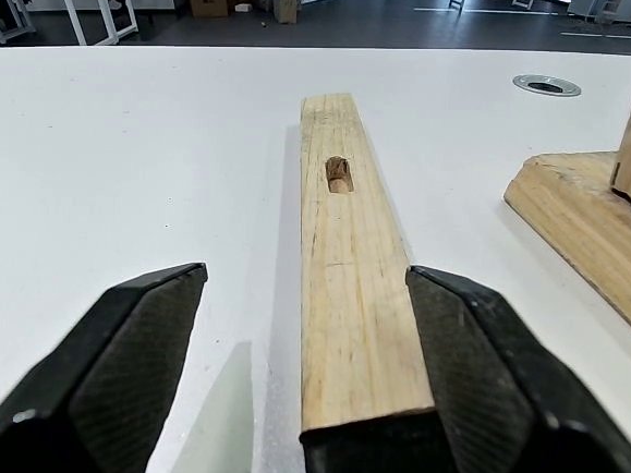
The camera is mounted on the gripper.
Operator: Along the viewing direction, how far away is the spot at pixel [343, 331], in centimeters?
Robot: 9 cm
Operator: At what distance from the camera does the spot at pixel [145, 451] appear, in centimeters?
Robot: 6 cm
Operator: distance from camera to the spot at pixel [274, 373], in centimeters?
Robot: 11 cm
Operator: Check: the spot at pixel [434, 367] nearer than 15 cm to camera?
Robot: Yes
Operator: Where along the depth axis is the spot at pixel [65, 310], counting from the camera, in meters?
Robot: 0.12 m
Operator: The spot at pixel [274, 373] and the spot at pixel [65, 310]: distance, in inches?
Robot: 3 in
